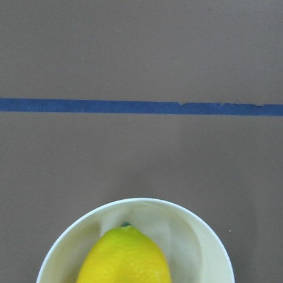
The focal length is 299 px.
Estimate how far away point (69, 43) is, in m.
0.23
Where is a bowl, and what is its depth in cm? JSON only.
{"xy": [222, 254], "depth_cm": 19.2}
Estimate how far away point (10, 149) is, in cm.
22.1
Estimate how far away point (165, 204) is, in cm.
19.0
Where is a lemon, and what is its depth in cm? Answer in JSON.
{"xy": [123, 267], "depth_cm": 16.1}
